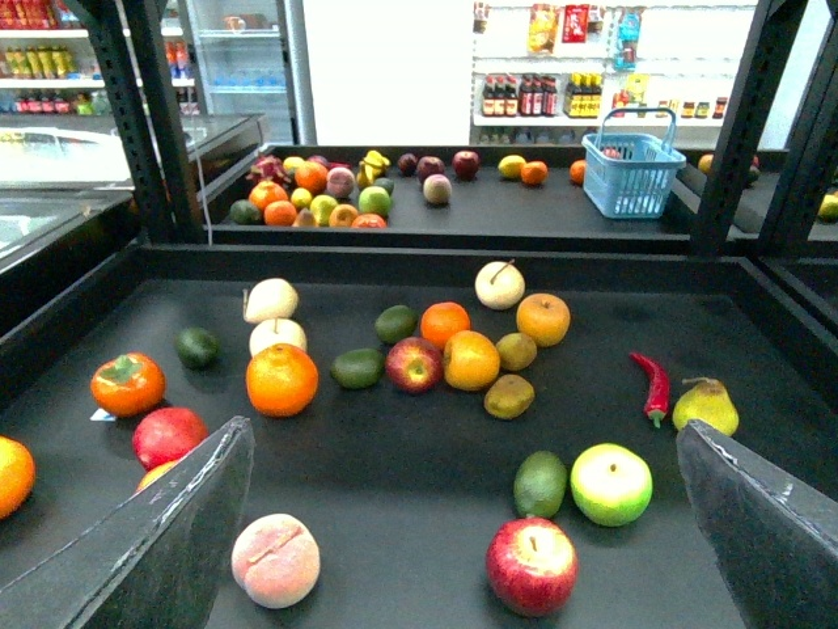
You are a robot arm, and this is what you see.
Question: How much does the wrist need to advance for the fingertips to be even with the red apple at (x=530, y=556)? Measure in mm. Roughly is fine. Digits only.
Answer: 225

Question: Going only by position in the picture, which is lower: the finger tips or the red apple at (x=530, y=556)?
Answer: the red apple at (x=530, y=556)

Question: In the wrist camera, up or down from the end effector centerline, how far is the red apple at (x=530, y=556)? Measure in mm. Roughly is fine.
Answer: down: 351

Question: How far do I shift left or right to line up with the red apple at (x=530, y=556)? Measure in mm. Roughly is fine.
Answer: right: 93

